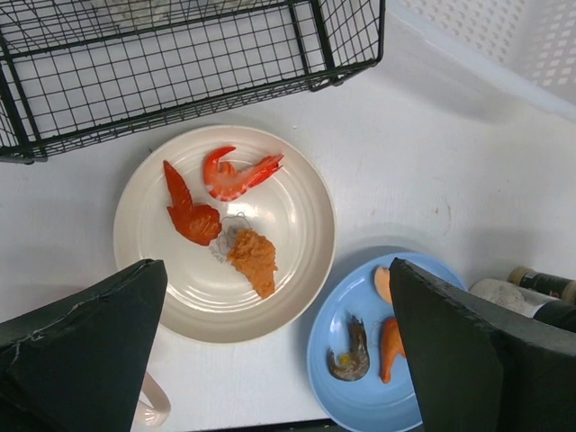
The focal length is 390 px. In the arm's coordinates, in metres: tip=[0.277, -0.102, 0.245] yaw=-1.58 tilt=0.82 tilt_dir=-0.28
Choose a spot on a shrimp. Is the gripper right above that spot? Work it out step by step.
Shrimp: at (239, 175)
Going straight down, the gripper lands at: (213, 220)
Offset right in the picture ≈ 0.025 m
Offset up in the picture ≈ 0.040 m
Picture right, in the arm's axes = (cos(yaw), sin(yaw)) = (cos(-1.58), sin(-1.58)) = (-0.009, -1.000)
Picture up, in the arm's axes = (-sin(yaw), cos(yaw)) = (1.000, -0.009)
Move = offset right × picture right + offset up × picture up = 0.025 × (-0.009, -1.000) + 0.040 × (1.000, -0.009) = (0.040, -0.025) m
Goal = tip + move = (0.277, -0.102) + (0.040, -0.025) = (0.317, -0.127) m
Distance to move = √(0.040² + (-0.025)²) = 0.047 m
Lined up (within 0.02 m)? 0.047 ≥ 0.02, so no
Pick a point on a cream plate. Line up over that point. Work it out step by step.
Cream plate: at (298, 234)
Going straight down, the gripper lands at: (213, 220)
Offset right in the picture ≈ 0.084 m
Offset up in the picture ≈ -0.016 m
Picture right, in the arm's axes = (cos(yaw), sin(yaw)) = (cos(-1.58), sin(-1.58)) = (-0.009, -1.000)
Picture up, in the arm's axes = (-sin(yaw), cos(yaw)) = (1.000, -0.009)
Move = offset right × picture right + offset up × picture up = 0.084 × (-0.009, -1.000) + (-0.016) × (1.000, -0.009) = (-0.017, -0.084) m
Goal = tip + move = (0.277, -0.102) + (-0.017, -0.084) = (0.260, -0.186) m
Distance to move = √((-0.017)² + (-0.084)²) = 0.086 m
Lined up already (within 0.02 m)? 0.086 ≥ 0.02, so no
